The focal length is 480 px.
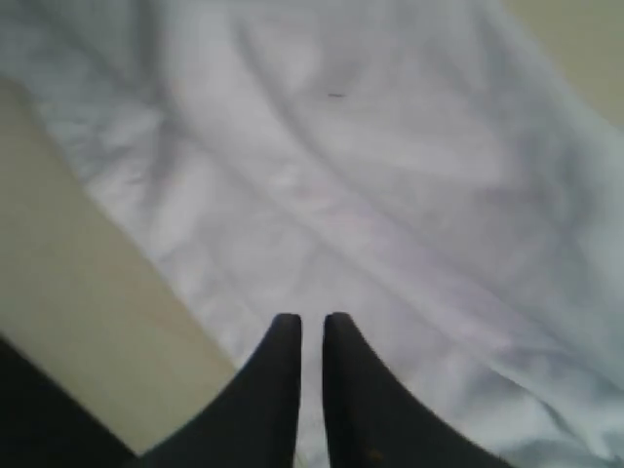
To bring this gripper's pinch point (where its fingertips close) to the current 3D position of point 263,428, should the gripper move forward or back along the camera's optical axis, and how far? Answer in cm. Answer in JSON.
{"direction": "back", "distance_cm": 5.1}

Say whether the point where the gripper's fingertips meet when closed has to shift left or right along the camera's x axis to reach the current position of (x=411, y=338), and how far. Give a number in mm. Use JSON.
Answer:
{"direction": "right", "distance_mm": 45}

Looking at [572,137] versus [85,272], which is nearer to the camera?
[572,137]

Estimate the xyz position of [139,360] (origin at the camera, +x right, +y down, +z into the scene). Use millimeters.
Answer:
(-88, 74, 249)

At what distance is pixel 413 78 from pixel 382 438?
0.522ft

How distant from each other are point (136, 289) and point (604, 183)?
21.6 centimetres

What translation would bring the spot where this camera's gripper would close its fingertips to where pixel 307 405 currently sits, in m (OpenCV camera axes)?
(-0.001, 0.058, 0.108)

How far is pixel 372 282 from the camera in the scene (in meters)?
0.215

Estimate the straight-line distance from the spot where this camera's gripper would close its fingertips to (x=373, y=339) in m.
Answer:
0.104

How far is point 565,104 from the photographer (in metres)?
0.187

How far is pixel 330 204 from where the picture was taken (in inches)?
8.42

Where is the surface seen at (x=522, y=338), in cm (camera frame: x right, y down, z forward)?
(8.8, 5.1, 20.1)

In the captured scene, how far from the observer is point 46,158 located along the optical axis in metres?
0.247

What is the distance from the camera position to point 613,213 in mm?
188

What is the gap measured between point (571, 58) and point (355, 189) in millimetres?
96

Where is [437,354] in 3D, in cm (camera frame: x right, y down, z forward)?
(5.5, 6.1, 21.1)

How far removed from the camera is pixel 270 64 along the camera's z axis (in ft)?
0.689

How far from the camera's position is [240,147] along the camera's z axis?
21.4 centimetres

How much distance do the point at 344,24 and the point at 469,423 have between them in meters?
0.179

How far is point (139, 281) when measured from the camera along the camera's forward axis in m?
0.244

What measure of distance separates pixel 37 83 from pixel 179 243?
107 millimetres

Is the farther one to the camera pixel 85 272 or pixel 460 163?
pixel 85 272

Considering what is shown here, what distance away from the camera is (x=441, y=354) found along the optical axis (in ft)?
0.691

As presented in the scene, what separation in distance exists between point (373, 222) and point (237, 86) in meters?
0.085
